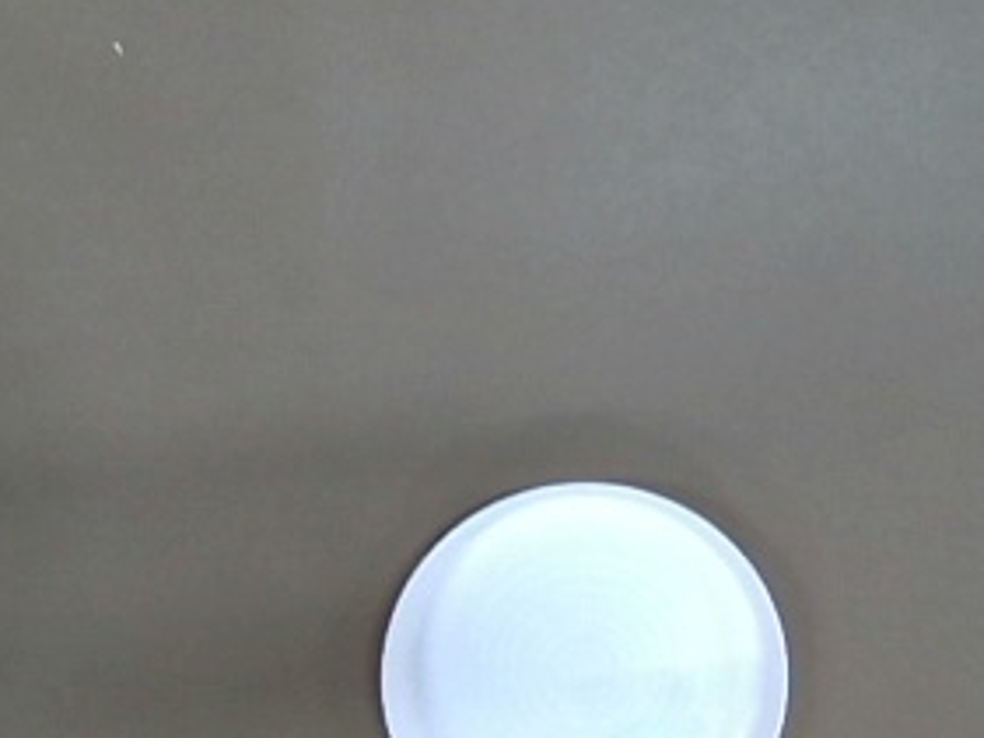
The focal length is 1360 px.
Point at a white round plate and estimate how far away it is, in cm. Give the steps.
Position in the image: (583, 631)
Edge pixels: (391, 729), (774, 613)
Size in the image = √((774 − 391)² + (729 − 613)²) = 400 px
Actual size ≈ 18.4 cm
Distance from the camera = focal length × actual size ÷ size in the image = 1360 × 18.4 ÷ 400 = 62.6 cm
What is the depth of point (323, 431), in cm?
61.8
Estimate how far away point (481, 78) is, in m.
0.60
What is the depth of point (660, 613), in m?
0.62
